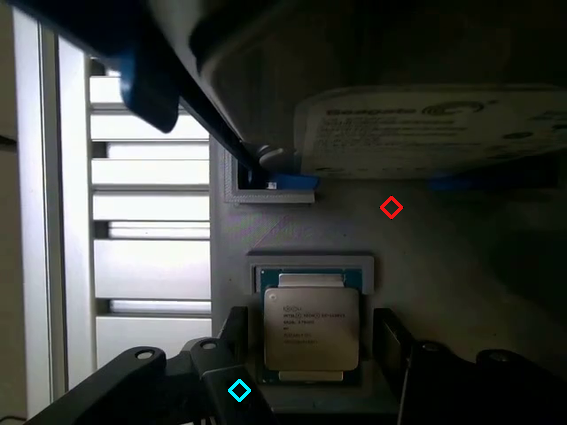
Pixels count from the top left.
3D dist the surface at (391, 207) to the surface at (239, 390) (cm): 11.1
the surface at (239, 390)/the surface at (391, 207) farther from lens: surface at (391, 207)
